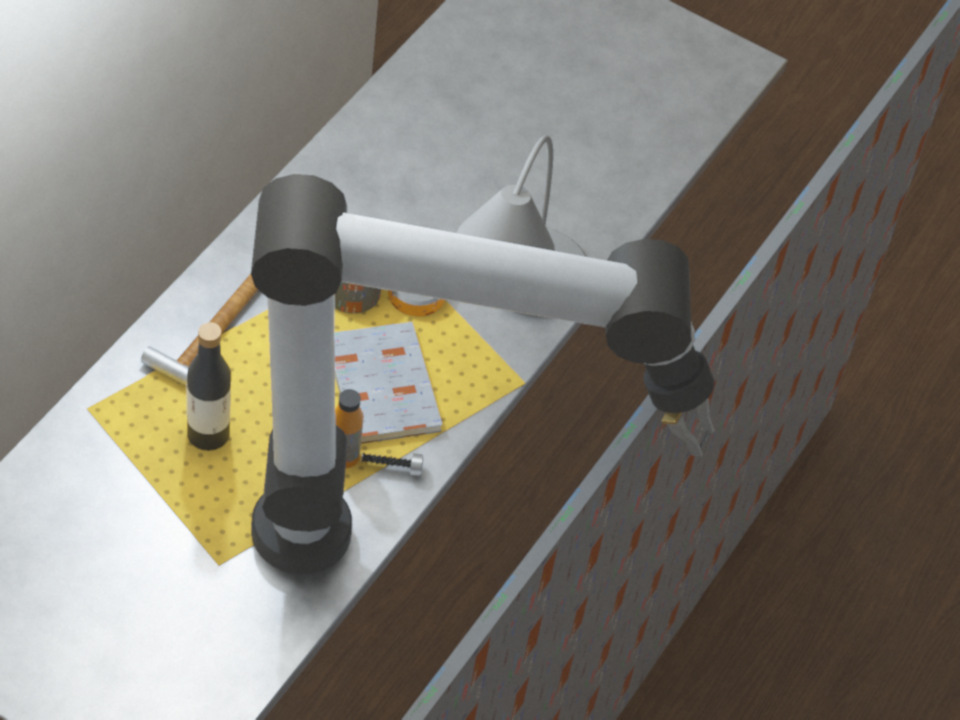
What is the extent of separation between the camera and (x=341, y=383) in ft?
11.30

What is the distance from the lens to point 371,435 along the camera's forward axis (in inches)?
133.86

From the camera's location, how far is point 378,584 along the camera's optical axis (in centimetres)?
417.8

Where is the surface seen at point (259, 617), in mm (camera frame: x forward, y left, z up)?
(3222, 292, -341)

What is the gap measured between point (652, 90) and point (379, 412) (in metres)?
0.80

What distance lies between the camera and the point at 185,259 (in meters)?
4.25

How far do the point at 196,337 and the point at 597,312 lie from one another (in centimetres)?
77.6

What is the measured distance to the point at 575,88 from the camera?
12.701ft

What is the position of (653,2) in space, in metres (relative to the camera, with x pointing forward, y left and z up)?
(4.008, -0.286, 0.590)

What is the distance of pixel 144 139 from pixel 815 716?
1.47 m

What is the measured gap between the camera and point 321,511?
10.377 ft

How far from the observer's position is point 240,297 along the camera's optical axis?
3.51 m

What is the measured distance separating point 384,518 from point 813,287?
78.6cm

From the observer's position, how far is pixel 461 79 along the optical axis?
3.86 meters

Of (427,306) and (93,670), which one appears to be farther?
(427,306)

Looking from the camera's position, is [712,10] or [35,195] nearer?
[35,195]

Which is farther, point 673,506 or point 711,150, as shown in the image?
point 711,150
